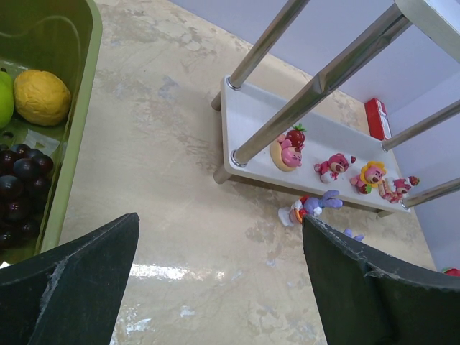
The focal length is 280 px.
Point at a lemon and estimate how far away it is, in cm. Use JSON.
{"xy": [42, 96], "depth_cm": 30.1}
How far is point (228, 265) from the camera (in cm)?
41.7
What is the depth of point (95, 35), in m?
0.26
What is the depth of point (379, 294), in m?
0.07
